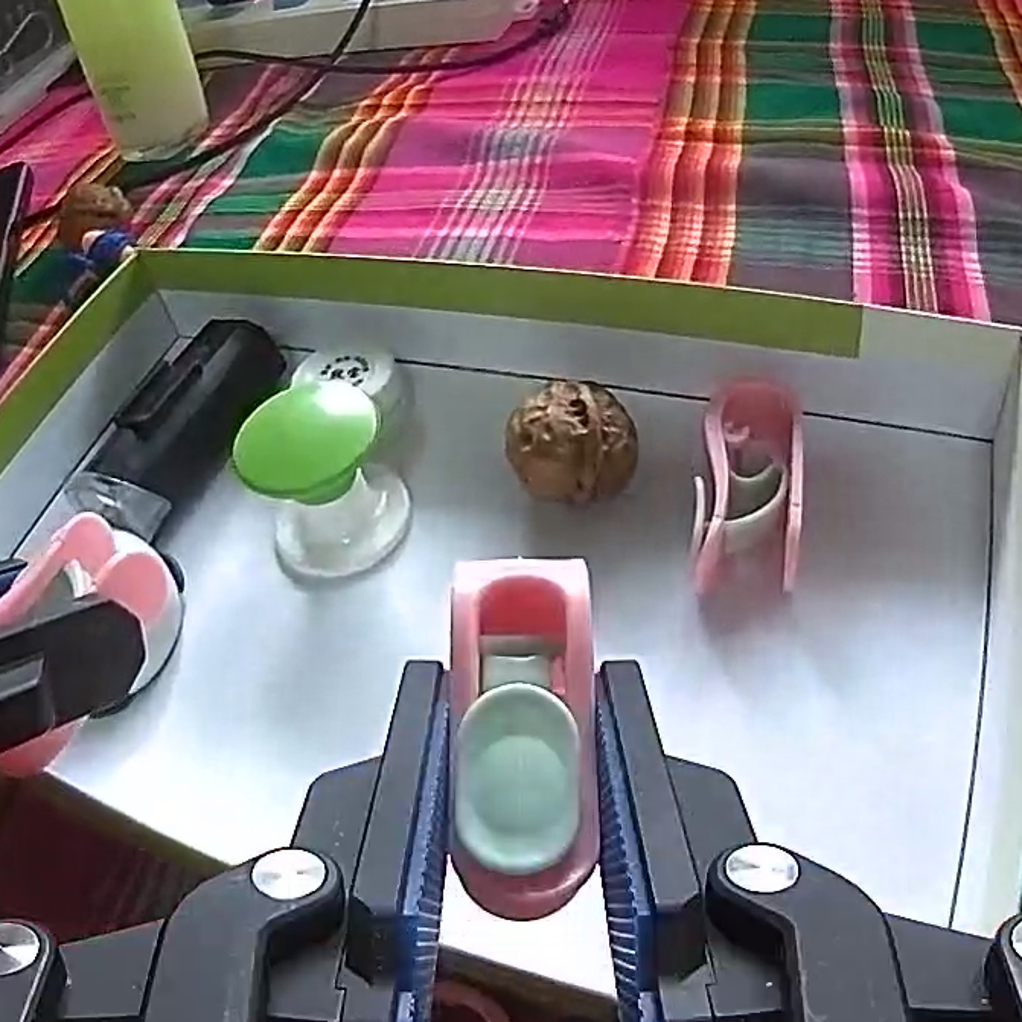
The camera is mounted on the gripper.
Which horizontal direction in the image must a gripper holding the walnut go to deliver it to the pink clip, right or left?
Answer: right
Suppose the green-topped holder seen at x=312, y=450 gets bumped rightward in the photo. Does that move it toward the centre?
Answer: yes
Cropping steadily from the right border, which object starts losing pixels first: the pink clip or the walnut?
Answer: the pink clip
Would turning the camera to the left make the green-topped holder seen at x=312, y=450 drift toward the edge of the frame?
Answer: no
